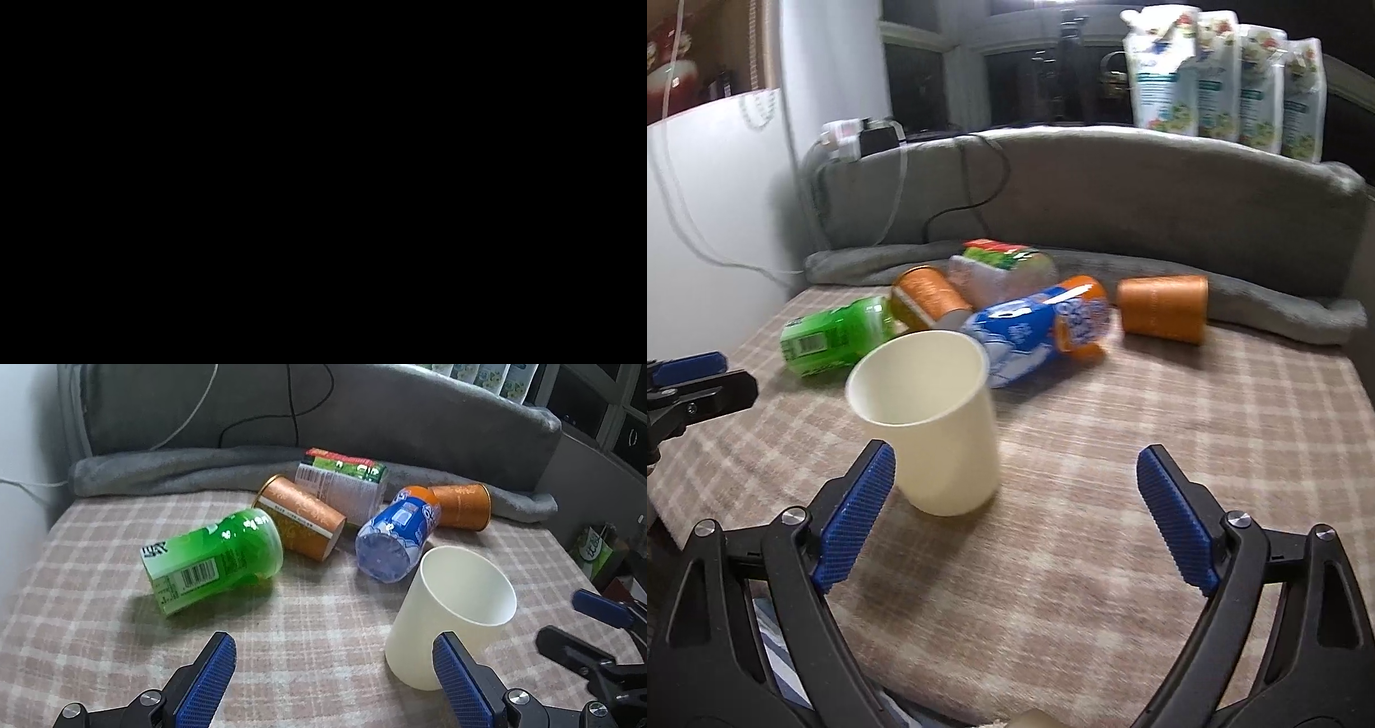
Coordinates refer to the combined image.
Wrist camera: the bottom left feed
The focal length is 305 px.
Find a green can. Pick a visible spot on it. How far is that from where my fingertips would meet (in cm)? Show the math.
Where the fingertips would meet: pixel (334, 633), depth: about 13.1 cm
Green can: pixel (212, 567), depth: about 22.6 cm
Forward = object depth - fingertip depth = 22.6 - 13.1 = 9.5 cm
Right of the fingertips: about -9.6 cm
Down from the fingertips: about -2.5 cm
Total distance = sqrt(forward^2 + right^2 + down^2) = sqrt(9.5^2 + (-9.6)^2 + (-2.5)^2) = 13.7 cm
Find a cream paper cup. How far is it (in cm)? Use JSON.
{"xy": [445, 617], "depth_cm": 16.8}
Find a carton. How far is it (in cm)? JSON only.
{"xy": [341, 483], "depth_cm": 32.8}
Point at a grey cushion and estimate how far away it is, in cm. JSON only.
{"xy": [382, 411], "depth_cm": 39.9}
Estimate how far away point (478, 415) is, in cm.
41.5
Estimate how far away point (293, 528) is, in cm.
29.2
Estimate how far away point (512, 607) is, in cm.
17.7
